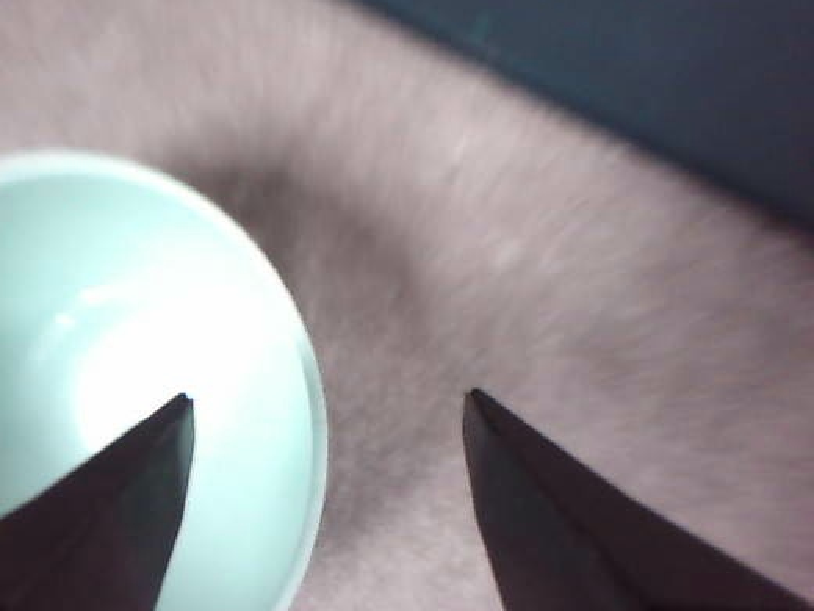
the teal ceramic bowl at (43, 295) less than 0.3 metres from the end effector fingertips
Yes or no?
Yes.
